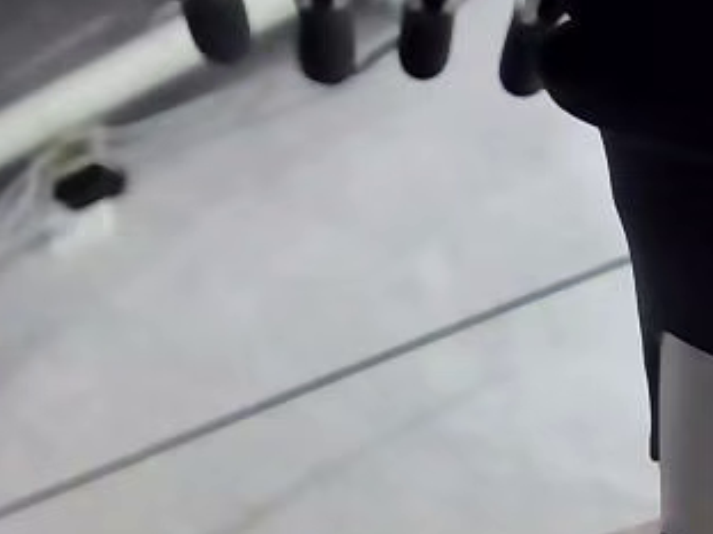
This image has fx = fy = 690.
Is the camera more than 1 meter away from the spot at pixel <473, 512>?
no
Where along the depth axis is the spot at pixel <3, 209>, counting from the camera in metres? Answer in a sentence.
It's roughly 0.880 meters from the lens.
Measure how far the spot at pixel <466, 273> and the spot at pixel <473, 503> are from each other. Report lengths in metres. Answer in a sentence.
It's about 0.199 meters.
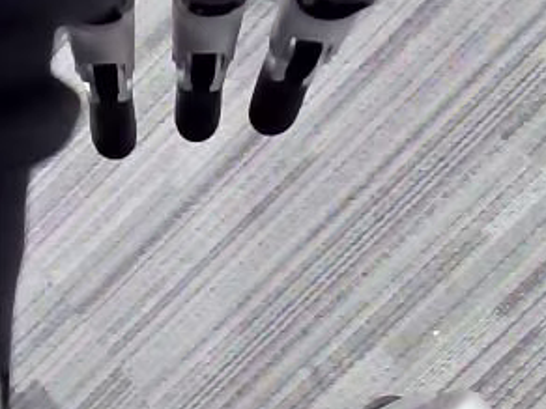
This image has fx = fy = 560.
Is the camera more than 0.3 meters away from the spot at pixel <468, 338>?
yes
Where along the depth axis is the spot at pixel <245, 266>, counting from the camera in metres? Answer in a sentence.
It's roughly 0.633 meters from the lens.
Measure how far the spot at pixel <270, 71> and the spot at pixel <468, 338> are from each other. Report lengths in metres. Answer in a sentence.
It's about 0.490 meters.
